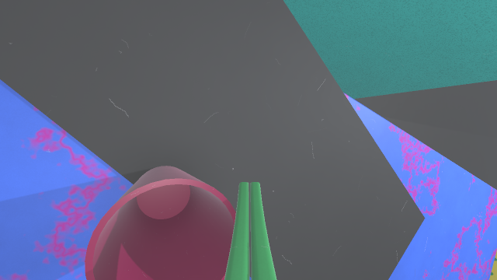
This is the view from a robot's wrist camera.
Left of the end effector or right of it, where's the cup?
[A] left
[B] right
A
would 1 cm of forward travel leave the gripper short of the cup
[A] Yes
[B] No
A
